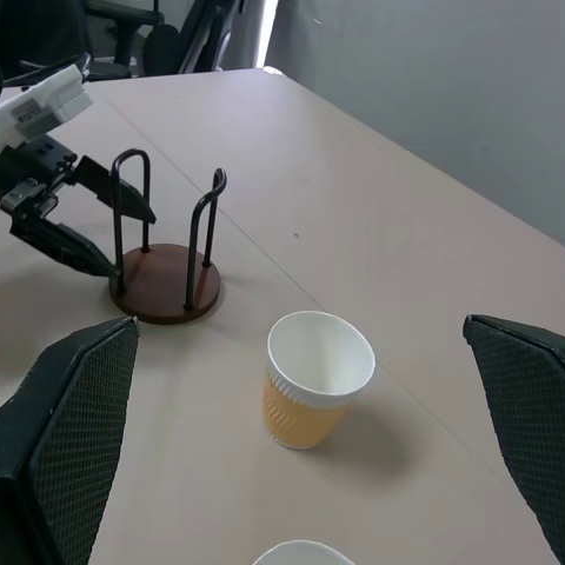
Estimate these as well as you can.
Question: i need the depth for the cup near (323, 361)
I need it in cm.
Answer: 33.0 centimetres

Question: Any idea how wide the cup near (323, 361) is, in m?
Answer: 0.065 metres

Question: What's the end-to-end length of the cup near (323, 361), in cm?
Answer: 9.6 centimetres

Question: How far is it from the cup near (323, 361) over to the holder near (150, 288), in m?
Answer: 0.179 metres

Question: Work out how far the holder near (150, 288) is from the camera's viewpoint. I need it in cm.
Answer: 42.4 centimetres

